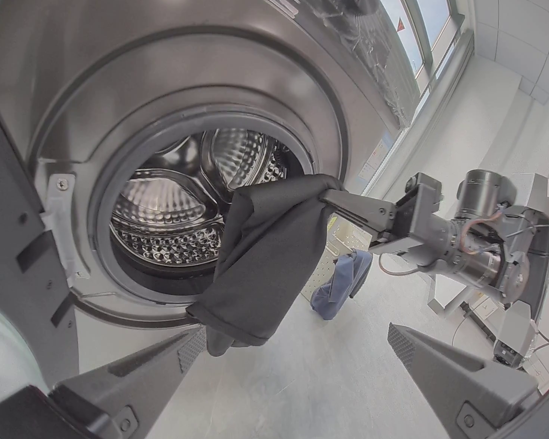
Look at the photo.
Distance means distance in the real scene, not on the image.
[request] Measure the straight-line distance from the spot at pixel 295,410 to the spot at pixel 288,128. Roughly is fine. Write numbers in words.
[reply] seventy-two centimetres
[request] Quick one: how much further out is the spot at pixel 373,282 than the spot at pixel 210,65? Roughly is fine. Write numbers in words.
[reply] one hundred eighteen centimetres
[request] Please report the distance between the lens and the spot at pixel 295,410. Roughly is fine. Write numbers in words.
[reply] forty-three centimetres
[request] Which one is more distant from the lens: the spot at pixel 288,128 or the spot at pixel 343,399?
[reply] the spot at pixel 343,399
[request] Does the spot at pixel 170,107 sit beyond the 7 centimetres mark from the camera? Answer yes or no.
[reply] yes
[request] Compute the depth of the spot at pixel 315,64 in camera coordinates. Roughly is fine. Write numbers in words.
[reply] seventeen centimetres
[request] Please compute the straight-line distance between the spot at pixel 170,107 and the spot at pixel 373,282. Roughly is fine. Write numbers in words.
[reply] one hundred fifty-five centimetres
